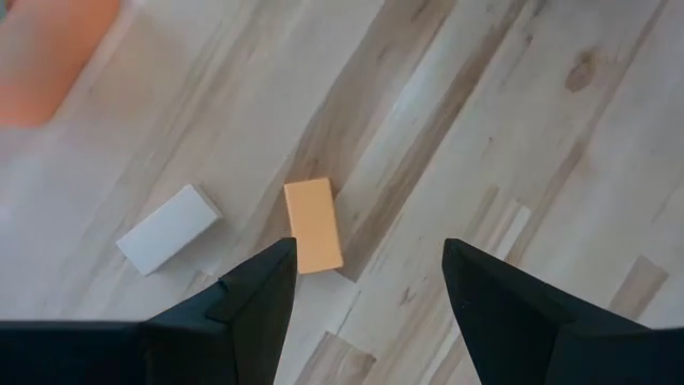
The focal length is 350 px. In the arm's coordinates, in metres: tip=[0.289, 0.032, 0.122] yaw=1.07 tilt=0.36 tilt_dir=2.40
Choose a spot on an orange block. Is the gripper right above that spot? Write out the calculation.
Orange block: at (312, 226)
Spot straight below the gripper: (343, 223)
Gap right in the image ≈ -0.021 m
Gap up in the image ≈ 0.000 m
Image right, in the arm's axes = (cos(yaw), sin(yaw)) = (cos(1.07), sin(1.07)) = (0.480, 0.877)
Image up, in the arm's axes = (-sin(yaw), cos(yaw)) = (-0.877, 0.480)
Move = gap right · image right + gap up · image up = -0.021 · (0.480, 0.877) + 0.000 · (-0.877, 0.480) = (-0.010, -0.018) m
New position = tip + move = (0.289, 0.032) + (-0.010, -0.018) = (0.279, 0.014) m
Distance to move = √((-0.010)² + (-0.018)²) = 0.021 m
Lined up (within 0.02 m)? 0.021 ≥ 0.02, so no
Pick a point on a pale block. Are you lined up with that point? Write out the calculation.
Pale block: at (167, 227)
Spot straight below the gripper: (343, 223)
Gap right in the image ≈ -0.115 m
Gap up in the image ≈ 0.000 m
Image right, in the arm's axes = (cos(yaw), sin(yaw)) = (cos(1.07), sin(1.07)) = (0.480, 0.877)
Image up, in the arm's axes = (-sin(yaw), cos(yaw)) = (-0.877, 0.480)
Move = gap right · image right + gap up · image up = -0.115 · (0.480, 0.877) + 0.000 · (-0.877, 0.480) = (-0.055, -0.101) m
New position = tip + move = (0.289, 0.032) + (-0.055, -0.101) = (0.234, -0.069) m
Distance to move = √((-0.055)² + (-0.101)²) = 0.115 m
Lined up (within 0.02 m)? 0.115 ≥ 0.02, so no
